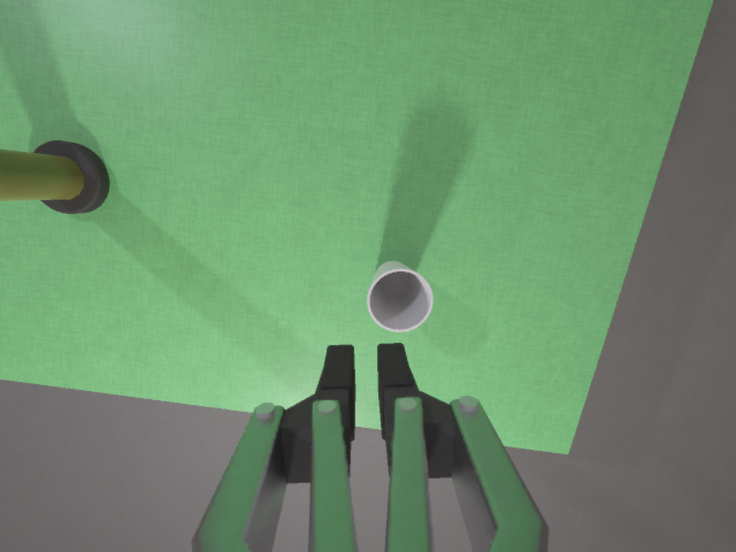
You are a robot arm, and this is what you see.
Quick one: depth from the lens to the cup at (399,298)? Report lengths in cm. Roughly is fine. Around 49 centimeters.
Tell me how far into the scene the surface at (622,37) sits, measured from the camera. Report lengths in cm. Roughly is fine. Looks like 44 centimeters.
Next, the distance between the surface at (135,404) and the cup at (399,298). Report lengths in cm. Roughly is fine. Approximately 126 centimeters.
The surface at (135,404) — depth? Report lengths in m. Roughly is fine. Maybe 1.29 meters.
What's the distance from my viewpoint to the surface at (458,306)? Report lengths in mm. Maybe 517 millimeters.
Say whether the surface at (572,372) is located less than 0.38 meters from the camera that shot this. no
